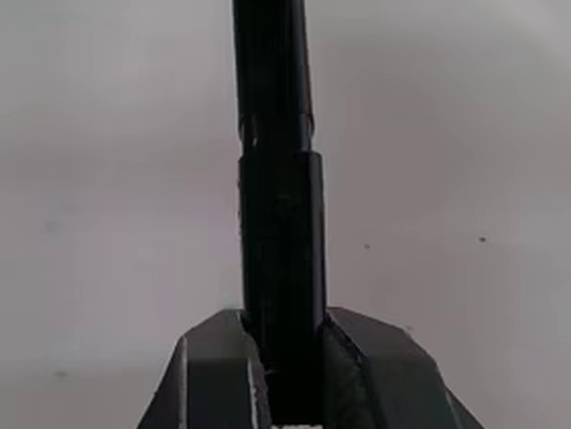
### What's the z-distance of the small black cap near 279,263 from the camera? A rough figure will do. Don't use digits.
ten centimetres

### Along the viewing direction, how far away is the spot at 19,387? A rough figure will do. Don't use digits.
fifteen centimetres

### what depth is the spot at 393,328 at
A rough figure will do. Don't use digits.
nine centimetres

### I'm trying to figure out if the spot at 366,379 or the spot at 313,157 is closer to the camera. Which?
the spot at 366,379

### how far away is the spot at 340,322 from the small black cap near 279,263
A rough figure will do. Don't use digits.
one centimetre

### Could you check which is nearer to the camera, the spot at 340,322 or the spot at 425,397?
the spot at 425,397

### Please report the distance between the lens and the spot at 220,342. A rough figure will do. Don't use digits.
nine centimetres

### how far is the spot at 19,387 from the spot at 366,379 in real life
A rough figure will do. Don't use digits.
nine centimetres

